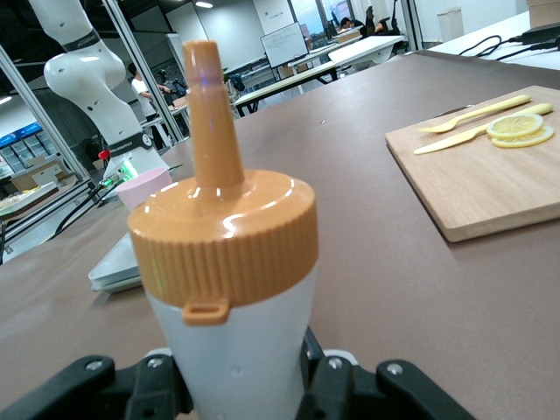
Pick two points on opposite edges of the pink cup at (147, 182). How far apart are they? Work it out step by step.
Real size ≈ 7.2 cm
Endpoints: (122, 200), (167, 169)
Size in the image = √((167 - 122)² + (200 - 169)²) = 55 px
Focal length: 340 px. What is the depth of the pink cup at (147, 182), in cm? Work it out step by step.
Distance = focal length × real size / size in the image = 340 × 7.2 / 55 = 44.5 cm
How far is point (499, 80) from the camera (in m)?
0.664
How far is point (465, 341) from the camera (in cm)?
21.2
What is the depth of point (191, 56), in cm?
8.0
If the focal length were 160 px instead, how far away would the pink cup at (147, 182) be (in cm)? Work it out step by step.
Distance = focal length × real size / size in the image = 160 × 7.2 / 55 = 20.9 cm
